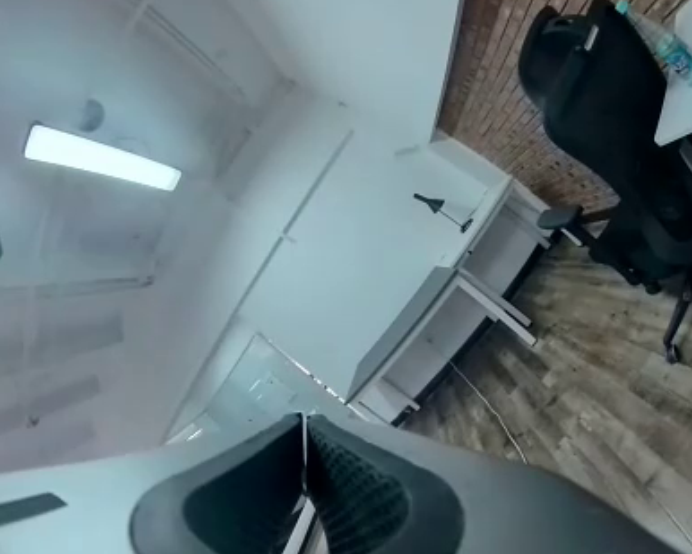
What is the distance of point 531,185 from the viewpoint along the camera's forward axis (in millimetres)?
1827

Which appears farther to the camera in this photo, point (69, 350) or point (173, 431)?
point (173, 431)

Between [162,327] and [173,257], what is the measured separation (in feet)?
2.917

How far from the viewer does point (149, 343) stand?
2843 mm

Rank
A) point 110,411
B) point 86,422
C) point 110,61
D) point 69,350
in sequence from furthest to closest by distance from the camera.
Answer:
point 110,411
point 86,422
point 69,350
point 110,61

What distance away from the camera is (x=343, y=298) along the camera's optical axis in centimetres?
242.8

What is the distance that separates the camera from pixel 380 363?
166.5cm

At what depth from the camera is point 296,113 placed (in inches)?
91.46

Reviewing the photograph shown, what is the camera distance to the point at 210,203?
2.548 meters

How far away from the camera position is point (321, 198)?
2.386 metres

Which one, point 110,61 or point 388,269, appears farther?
point 388,269

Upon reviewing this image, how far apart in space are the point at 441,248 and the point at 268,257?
1566mm

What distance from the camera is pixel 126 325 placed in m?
2.891

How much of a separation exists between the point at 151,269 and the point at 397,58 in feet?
10.535

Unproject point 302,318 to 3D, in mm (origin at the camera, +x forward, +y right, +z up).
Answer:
(2513, -410, -393)

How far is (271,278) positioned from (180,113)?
1.653m

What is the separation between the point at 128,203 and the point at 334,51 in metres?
2.150

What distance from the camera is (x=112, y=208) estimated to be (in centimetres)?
184.3

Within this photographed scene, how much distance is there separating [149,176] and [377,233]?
71.76 inches

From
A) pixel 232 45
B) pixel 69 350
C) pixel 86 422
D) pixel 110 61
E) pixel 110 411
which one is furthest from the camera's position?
pixel 110 411

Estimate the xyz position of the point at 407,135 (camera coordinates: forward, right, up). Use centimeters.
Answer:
(214.7, 54.3, 119.2)

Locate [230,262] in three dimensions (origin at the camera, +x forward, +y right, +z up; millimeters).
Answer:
(2560, -1160, 147)
